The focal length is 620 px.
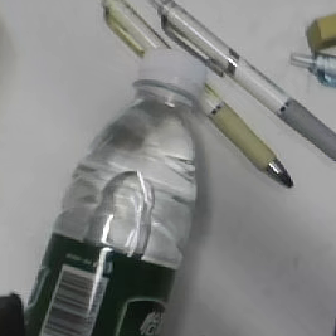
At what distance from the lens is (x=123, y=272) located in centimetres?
25.1

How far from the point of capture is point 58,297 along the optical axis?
251mm

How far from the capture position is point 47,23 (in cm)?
32.6

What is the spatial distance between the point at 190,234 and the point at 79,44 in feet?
0.376

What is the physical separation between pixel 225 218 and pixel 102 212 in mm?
80

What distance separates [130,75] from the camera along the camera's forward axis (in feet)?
1.060

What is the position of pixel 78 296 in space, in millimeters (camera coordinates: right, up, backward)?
(-36, -52, -249)

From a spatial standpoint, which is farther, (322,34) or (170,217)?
(322,34)

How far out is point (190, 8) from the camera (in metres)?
0.330

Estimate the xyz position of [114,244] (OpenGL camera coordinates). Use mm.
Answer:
(-22, -31, -252)

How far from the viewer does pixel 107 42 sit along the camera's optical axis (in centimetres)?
32.6

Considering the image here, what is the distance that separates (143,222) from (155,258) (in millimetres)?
16

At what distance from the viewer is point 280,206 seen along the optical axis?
31.4cm

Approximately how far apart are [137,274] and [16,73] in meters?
0.133

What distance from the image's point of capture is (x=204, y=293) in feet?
1.006

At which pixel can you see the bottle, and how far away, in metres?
(114, 297), 0.249 metres

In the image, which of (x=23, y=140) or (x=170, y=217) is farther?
(x=23, y=140)
